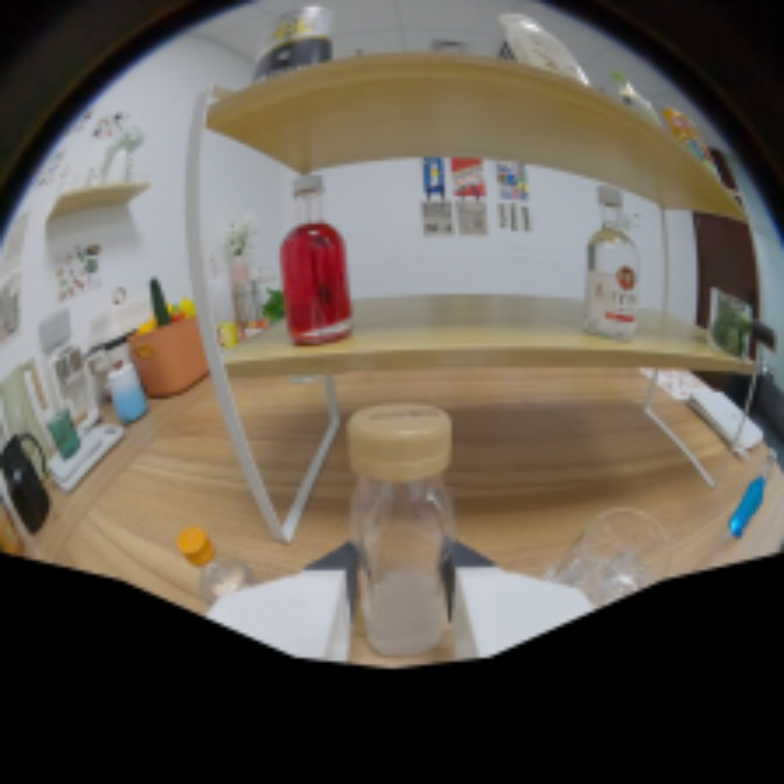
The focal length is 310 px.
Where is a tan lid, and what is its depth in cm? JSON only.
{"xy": [400, 442], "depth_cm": 8.6}
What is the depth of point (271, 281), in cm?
170.9
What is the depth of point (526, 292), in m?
1.82
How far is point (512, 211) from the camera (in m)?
1.59
